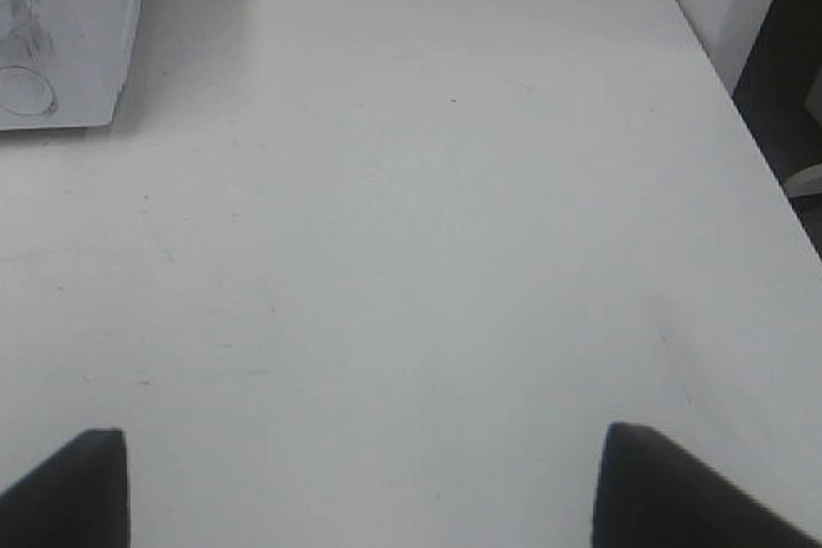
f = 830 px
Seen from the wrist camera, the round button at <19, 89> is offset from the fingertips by 19 centimetres to the left.
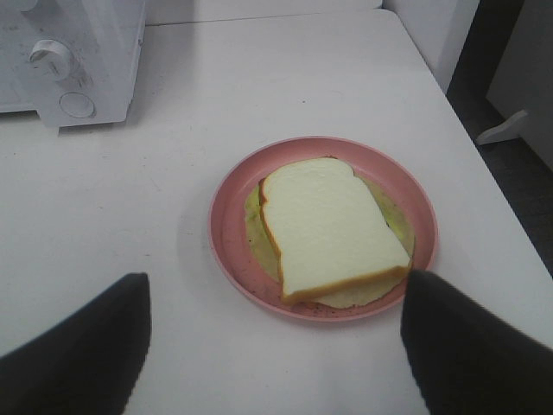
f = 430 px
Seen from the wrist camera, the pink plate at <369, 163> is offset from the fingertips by 11 centimetres to the right.
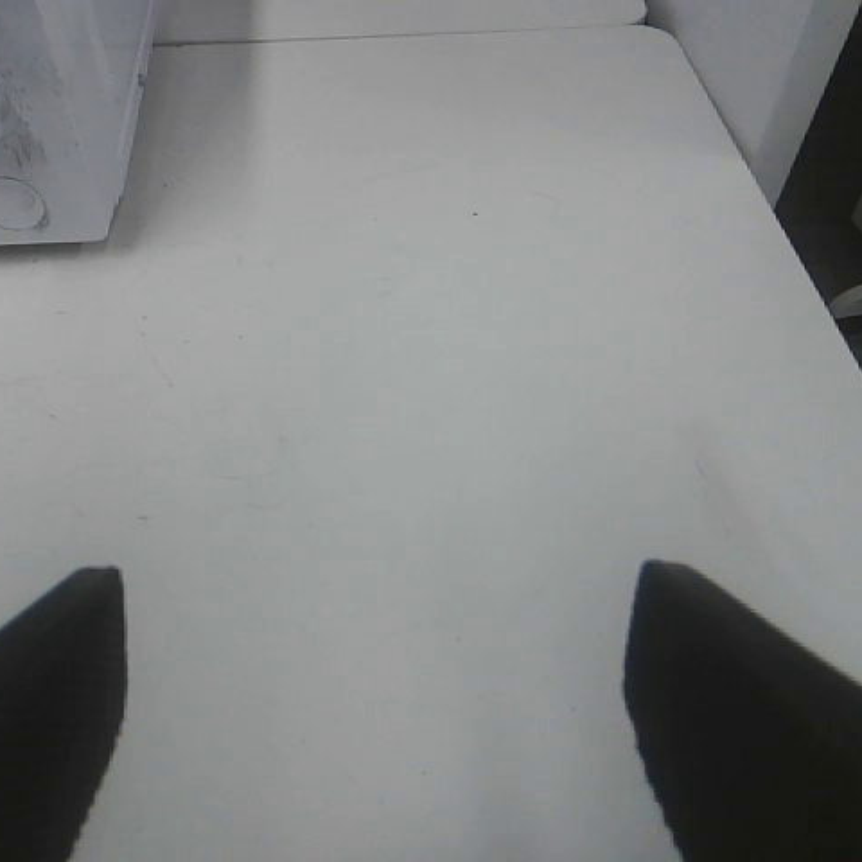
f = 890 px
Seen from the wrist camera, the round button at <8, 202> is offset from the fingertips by 19 centimetres to the left.
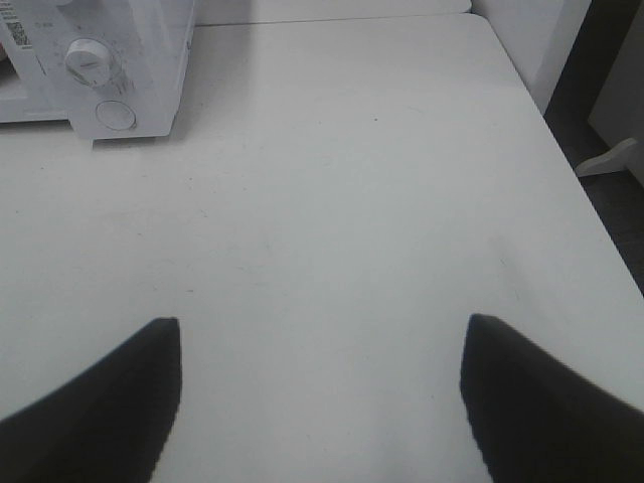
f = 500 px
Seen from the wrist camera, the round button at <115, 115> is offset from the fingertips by 19 centimetres to the left.
